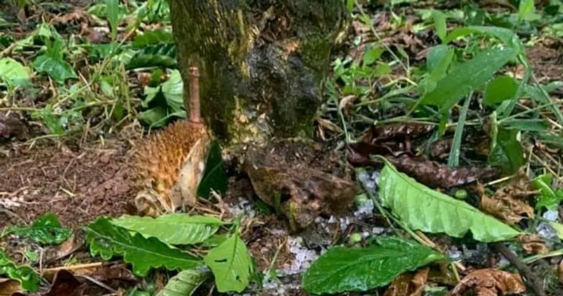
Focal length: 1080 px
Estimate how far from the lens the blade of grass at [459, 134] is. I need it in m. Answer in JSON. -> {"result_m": 1.35}
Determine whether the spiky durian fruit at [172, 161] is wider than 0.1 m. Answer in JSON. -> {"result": false}
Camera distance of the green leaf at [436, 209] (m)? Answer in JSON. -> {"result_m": 1.23}
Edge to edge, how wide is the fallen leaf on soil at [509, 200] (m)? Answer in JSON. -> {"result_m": 0.04}
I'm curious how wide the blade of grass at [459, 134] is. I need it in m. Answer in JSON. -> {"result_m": 0.01}
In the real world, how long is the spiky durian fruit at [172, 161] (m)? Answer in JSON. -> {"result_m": 0.18}
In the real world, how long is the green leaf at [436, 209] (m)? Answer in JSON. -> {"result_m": 0.16}
